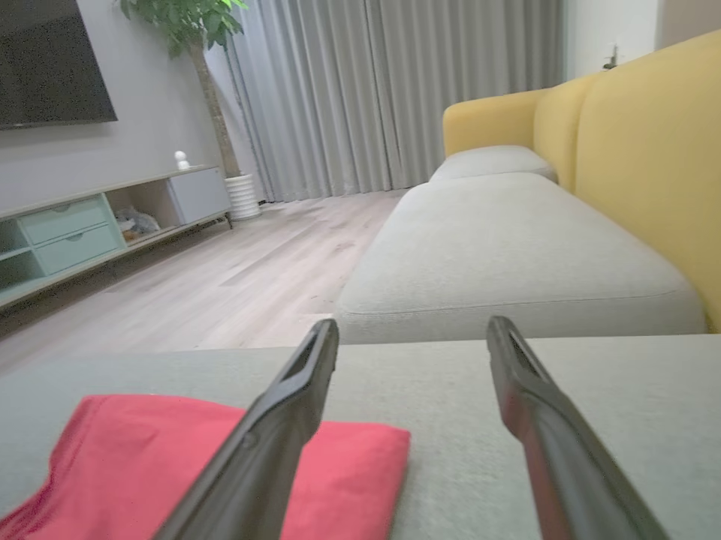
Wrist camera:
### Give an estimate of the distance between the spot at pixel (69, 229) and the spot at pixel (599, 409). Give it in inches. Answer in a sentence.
A straight line from the spot at pixel (69, 229) to the spot at pixel (599, 409) would be 93.8 inches long.

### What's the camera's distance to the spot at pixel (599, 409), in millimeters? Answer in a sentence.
The distance from the camera to the spot at pixel (599, 409) is 235 millimeters.

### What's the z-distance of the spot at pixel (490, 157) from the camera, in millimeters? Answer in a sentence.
From the lens, the spot at pixel (490, 157) is about 1970 millimeters away.

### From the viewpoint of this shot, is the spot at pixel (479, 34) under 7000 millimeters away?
Yep.

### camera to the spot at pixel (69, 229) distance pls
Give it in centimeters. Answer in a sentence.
Measured from the camera, the spot at pixel (69, 229) is 198.4 centimeters away.

